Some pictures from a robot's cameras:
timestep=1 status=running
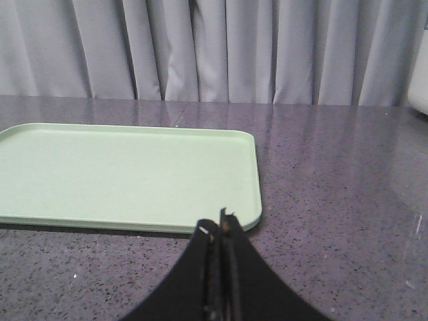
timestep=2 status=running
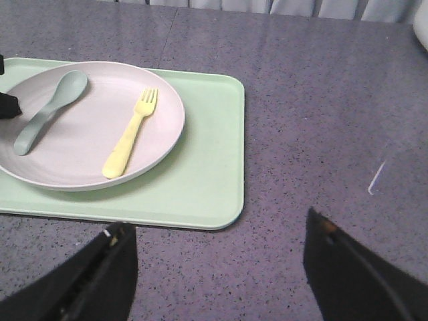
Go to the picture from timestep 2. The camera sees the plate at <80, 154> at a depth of 389 mm.
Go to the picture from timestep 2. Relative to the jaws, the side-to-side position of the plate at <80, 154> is 159 mm left.
